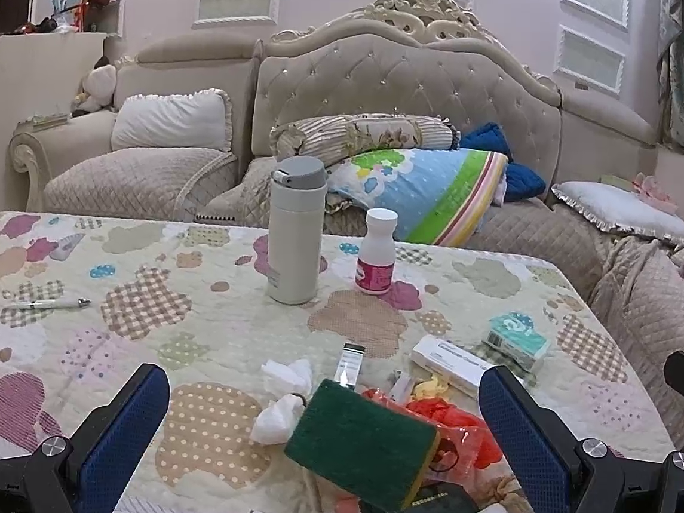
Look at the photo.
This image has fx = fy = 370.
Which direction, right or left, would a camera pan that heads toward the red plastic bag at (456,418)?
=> right
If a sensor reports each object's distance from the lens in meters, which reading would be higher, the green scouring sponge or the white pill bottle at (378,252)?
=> the white pill bottle
